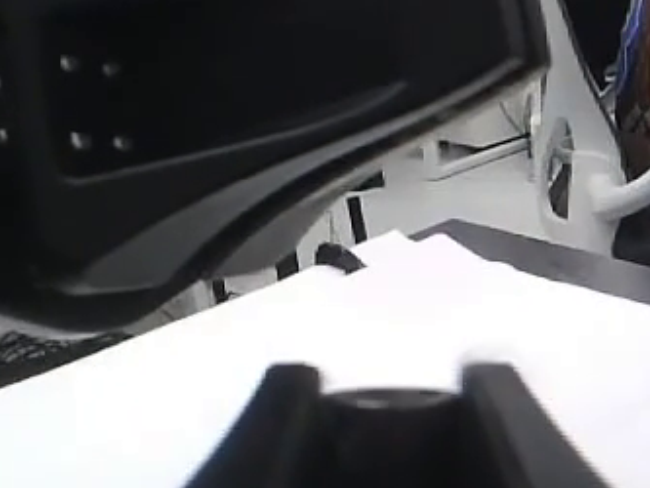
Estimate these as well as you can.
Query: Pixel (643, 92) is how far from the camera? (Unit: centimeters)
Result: 159.8 cm, roughly.
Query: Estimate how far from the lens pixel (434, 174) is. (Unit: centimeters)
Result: Around 372.2 cm.
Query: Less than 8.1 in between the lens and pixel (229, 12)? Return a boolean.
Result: True
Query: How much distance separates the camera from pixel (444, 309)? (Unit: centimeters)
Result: The depth is 75.6 cm.
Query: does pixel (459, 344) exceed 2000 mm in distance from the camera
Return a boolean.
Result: False
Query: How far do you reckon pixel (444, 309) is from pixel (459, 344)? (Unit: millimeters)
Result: Approximately 68 mm.
